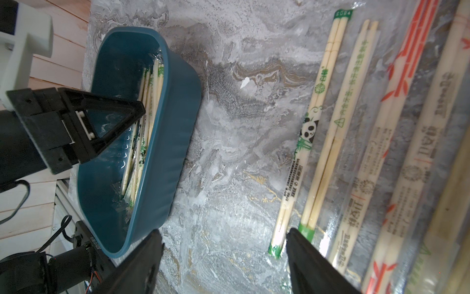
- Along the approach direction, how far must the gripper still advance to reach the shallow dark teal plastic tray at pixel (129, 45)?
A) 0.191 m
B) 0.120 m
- A
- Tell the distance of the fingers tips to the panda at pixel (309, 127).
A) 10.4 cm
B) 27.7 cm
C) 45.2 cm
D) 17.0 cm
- A
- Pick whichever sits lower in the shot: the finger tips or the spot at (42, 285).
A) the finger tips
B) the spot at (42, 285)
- B
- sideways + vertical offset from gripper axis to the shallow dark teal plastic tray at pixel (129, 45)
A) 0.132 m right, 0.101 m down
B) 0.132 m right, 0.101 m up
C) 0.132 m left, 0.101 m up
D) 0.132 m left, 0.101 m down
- C
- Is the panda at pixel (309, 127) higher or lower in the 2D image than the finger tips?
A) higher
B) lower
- A
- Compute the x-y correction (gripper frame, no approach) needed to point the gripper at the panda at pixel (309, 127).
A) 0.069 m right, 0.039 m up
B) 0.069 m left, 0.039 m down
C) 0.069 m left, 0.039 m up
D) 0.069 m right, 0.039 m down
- A
